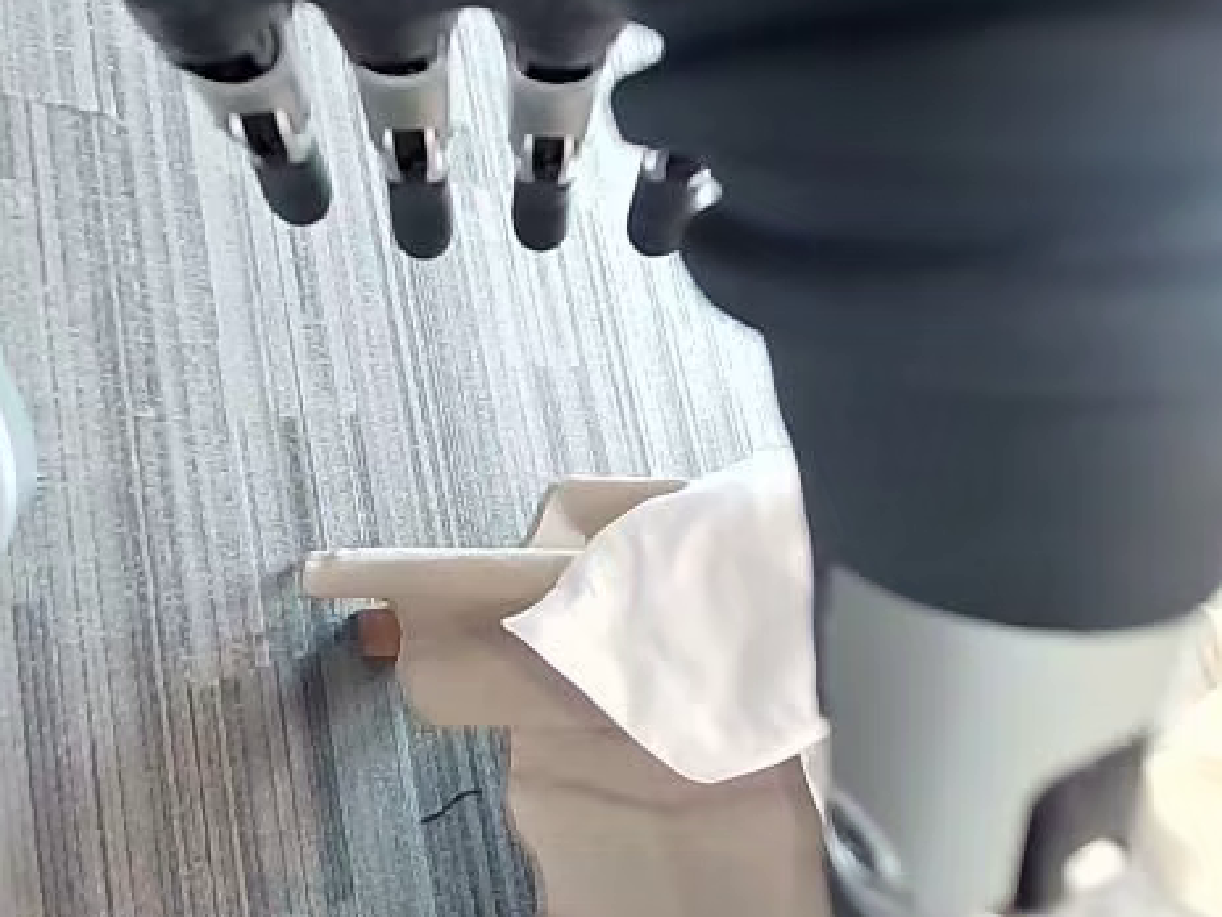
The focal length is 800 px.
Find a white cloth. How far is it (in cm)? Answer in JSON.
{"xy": [680, 620], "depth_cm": 39.3}
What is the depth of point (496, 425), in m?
0.88
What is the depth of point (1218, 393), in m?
0.04
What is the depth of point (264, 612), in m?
0.66
